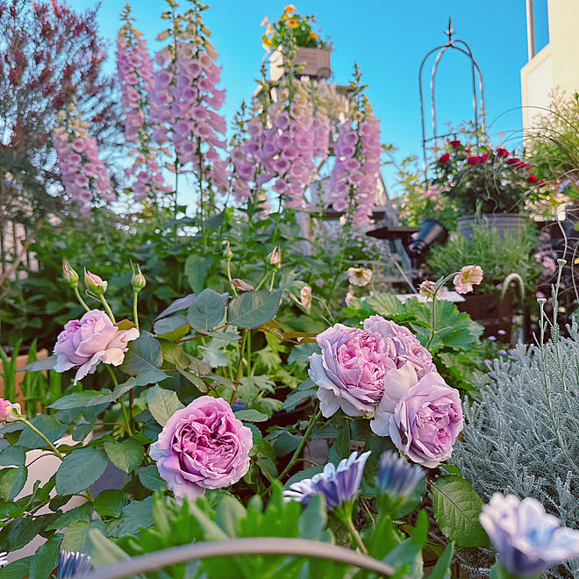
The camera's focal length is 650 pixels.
Width-wise, the metal obelisk trellis comes in at 0.35 m.
The distance between the lens and the metal obelisk trellis is 3.65 m.
